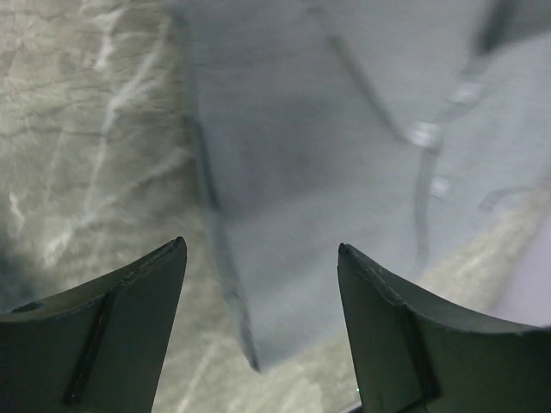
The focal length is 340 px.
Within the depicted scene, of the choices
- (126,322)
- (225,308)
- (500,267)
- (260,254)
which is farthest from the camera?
(500,267)

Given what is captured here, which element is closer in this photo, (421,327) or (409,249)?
(421,327)

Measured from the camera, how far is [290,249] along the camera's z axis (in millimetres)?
193

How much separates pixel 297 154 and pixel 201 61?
2.46 inches

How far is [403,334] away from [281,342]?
159mm

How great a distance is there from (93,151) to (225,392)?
220mm

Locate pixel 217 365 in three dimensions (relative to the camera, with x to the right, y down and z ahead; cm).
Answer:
(-4.2, 11.5, 24.6)

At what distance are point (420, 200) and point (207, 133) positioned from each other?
137 millimetres

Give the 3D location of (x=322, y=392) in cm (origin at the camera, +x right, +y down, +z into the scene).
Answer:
(5.2, 20.0, 36.3)

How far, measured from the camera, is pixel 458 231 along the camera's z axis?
0.25 metres

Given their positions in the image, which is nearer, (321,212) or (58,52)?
(58,52)

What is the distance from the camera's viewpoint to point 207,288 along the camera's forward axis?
0.20m

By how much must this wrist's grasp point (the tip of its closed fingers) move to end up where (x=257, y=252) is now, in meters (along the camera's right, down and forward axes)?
(-0.003, 0.006, 0.037)

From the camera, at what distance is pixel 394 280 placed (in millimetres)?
100

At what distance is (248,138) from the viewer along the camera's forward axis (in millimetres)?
162

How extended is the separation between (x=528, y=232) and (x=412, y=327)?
0.47 metres

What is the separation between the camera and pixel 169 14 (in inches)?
4.88

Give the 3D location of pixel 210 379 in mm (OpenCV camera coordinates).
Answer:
(-48, 128, 251)

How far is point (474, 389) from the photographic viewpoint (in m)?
0.05

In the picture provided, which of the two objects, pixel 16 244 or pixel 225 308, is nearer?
pixel 16 244

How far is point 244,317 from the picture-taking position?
20.8cm

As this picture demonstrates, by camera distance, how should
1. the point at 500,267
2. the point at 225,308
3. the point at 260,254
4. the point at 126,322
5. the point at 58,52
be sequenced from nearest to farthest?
the point at 126,322, the point at 58,52, the point at 260,254, the point at 225,308, the point at 500,267

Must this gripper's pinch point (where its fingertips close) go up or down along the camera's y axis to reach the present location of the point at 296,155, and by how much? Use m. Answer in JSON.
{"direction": "up", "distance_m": 0.045}

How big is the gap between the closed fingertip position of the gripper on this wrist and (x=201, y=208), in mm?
43

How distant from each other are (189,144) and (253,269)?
0.08 metres

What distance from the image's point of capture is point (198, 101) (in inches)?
5.70

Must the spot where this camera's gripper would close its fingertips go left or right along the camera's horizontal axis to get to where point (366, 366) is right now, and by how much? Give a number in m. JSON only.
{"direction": "right", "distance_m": 0.035}
